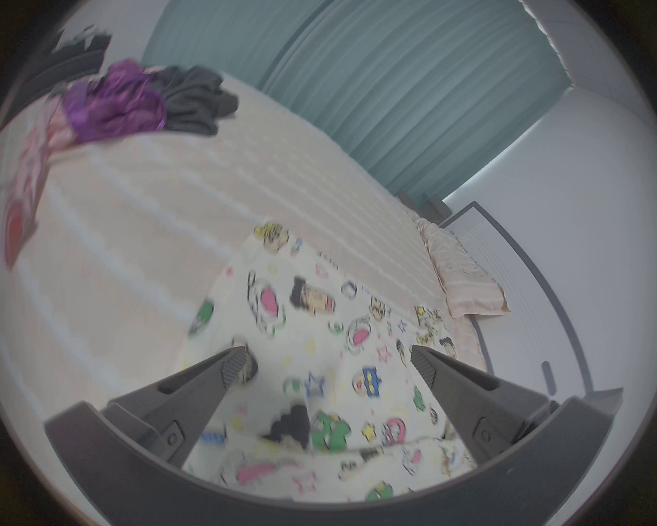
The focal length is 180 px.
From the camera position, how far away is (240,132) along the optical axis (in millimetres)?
341

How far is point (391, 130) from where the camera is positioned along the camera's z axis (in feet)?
3.599

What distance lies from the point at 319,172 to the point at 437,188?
143.7cm

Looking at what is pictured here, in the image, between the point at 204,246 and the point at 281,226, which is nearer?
the point at 204,246

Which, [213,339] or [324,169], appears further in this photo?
[324,169]

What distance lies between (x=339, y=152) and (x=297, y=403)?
1.051m

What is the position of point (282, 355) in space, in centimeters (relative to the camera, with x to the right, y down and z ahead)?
(-4.4, 8.9, 15.7)

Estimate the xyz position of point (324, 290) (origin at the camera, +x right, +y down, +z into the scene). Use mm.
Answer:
(-4, 38, 245)

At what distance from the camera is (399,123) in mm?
1047

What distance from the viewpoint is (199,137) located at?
23.7 centimetres

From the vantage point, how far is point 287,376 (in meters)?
0.146

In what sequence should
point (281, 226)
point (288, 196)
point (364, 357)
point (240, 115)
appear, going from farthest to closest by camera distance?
point (240, 115) → point (288, 196) → point (281, 226) → point (364, 357)

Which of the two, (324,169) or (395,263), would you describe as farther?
(324,169)

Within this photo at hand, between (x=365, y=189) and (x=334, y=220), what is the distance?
443 mm

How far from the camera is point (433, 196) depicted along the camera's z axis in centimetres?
145.1

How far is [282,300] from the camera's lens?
195 millimetres

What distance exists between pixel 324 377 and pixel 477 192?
1702 millimetres

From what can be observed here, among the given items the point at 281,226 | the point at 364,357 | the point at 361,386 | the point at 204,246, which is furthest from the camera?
the point at 281,226

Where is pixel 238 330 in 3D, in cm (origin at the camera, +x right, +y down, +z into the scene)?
(-8.2, 6.2, 14.6)

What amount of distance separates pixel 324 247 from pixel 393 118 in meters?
1.360

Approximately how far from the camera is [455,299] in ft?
1.999

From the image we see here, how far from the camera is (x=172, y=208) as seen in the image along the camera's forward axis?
158mm

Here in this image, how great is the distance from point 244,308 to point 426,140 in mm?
1631
